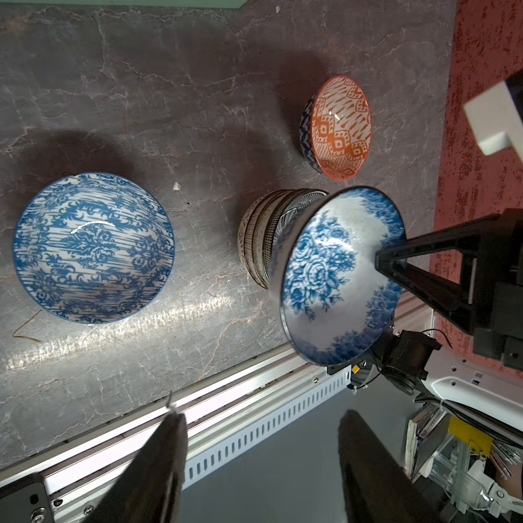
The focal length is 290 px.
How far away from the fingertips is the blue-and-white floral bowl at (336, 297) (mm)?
Around 169 mm to the blue-and-white floral bowl at (336, 297).
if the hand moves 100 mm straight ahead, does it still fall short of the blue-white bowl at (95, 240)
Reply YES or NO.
YES
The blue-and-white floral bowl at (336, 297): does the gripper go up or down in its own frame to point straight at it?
For pointing at the blue-and-white floral bowl at (336, 297), the required vertical shift in the end effector's frame is down.
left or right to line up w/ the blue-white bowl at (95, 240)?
Left, no doubt.
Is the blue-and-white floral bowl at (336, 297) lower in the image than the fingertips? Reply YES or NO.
NO.
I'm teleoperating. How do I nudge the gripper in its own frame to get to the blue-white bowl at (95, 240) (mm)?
In the gripper's frame, the offset from the fingertips to the blue-white bowl at (95, 240) is 158 mm to the left, 23 mm down and 195 mm forward.
